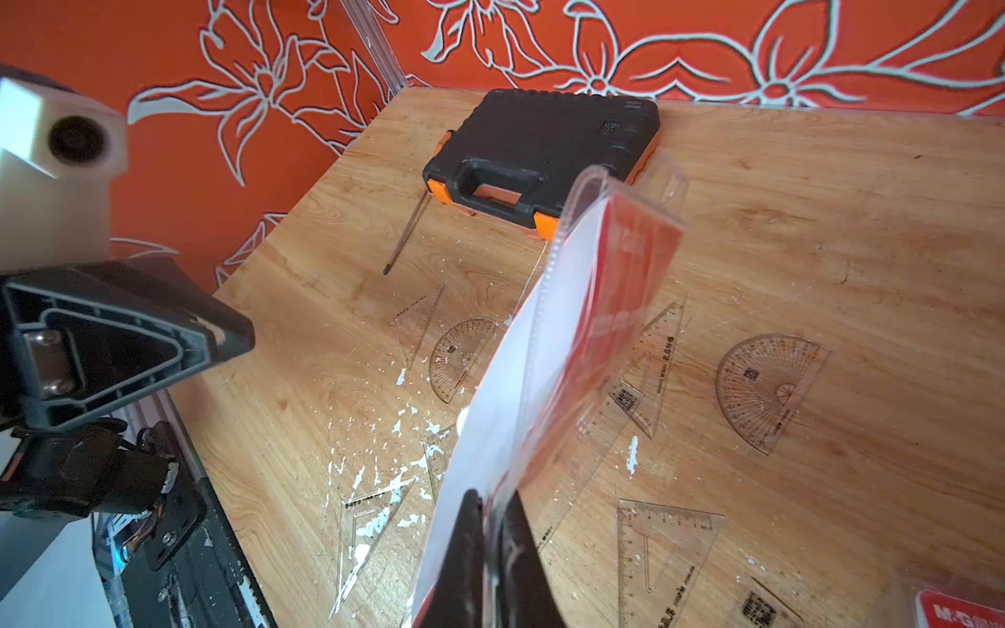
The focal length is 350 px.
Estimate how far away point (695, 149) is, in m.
0.426
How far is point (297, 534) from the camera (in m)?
0.360
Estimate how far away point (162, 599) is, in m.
0.376
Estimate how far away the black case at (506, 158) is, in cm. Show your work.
True size ≈ 26.6 cm
Edge pixels: (437, 154), (634, 166)
Apparent size = sqrt((634 - 437)^2 + (166 - 154)^2) = 197 px
Distance from the camera = focal length * true size / apparent size = 350 * 26.6 / 197 = 47.3 cm
